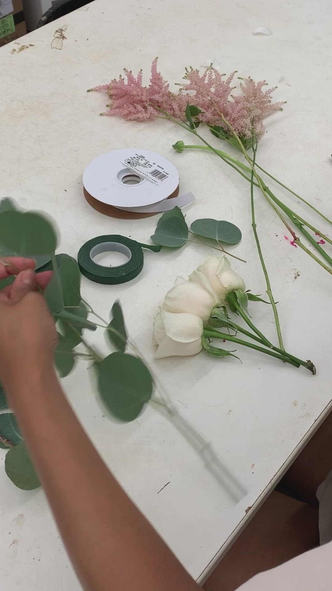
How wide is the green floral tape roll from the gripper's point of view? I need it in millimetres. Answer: about 86 millimeters
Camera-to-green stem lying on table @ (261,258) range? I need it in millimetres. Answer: about 937 millimeters
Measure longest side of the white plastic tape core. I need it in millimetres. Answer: about 54 millimeters
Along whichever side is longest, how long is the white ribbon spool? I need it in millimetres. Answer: about 160 millimeters
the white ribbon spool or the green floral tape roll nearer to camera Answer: the green floral tape roll
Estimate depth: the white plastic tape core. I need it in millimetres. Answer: about 960 millimeters
